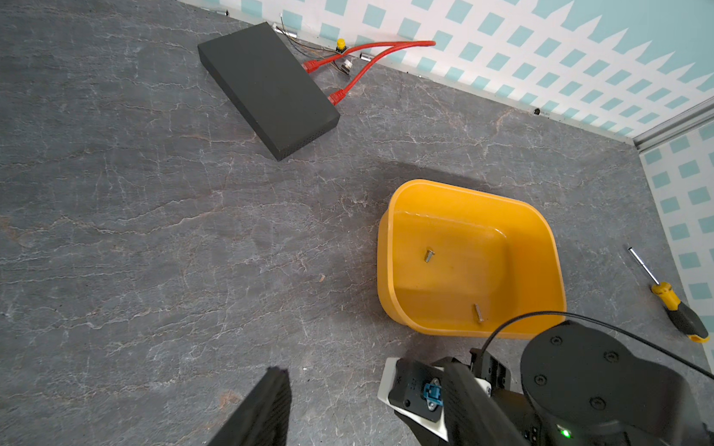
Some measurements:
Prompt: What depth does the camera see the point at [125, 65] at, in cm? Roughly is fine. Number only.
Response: 34

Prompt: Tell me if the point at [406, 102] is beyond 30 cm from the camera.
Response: Yes.

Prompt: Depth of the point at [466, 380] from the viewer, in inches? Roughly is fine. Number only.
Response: 3

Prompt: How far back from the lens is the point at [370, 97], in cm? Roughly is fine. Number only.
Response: 44

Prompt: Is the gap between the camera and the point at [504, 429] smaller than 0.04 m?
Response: No.

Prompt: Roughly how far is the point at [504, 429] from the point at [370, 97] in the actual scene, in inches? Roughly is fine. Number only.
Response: 17

